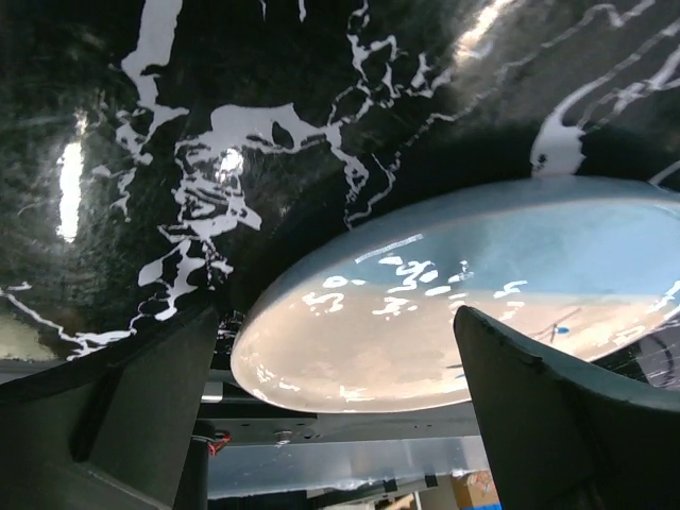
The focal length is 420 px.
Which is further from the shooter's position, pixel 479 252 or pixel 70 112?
pixel 479 252

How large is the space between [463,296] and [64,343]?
16.0 cm

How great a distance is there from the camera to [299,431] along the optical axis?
1.085 ft

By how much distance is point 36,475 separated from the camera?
63 millimetres

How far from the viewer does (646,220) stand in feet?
0.41

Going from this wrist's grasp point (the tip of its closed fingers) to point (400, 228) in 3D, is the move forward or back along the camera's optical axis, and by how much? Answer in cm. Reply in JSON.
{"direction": "back", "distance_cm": 3.1}

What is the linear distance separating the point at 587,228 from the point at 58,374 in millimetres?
142

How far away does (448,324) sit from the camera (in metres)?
0.18

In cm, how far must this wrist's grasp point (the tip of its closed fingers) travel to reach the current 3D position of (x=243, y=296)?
3.5

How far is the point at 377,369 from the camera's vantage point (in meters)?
0.21

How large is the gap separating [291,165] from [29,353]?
147 mm

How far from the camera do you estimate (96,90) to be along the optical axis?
0.08 m

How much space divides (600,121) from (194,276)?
0.417ft

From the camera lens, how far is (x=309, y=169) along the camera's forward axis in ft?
0.34

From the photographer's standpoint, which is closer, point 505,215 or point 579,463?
point 579,463

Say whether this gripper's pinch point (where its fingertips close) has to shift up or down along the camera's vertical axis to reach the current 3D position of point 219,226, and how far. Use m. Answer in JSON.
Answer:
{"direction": "up", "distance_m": 0.028}

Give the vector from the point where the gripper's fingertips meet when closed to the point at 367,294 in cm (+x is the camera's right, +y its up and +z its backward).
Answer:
(1.1, 0.7, 0.4)

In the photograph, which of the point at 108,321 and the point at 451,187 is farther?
the point at 108,321

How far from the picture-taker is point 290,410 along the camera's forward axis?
0.949 feet

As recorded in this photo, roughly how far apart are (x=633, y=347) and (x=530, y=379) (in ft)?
0.85

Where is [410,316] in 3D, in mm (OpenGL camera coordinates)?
(28, -23, -166)

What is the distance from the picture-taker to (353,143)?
100mm

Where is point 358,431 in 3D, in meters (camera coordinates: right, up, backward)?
(0.016, -0.159, -0.380)

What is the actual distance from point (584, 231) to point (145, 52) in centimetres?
12.7

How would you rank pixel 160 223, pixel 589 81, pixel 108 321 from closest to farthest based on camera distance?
pixel 589 81, pixel 160 223, pixel 108 321

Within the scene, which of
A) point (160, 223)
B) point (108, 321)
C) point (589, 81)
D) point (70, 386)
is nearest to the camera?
point (70, 386)

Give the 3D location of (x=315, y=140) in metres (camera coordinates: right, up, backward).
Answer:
(-0.006, 0.028, -0.098)
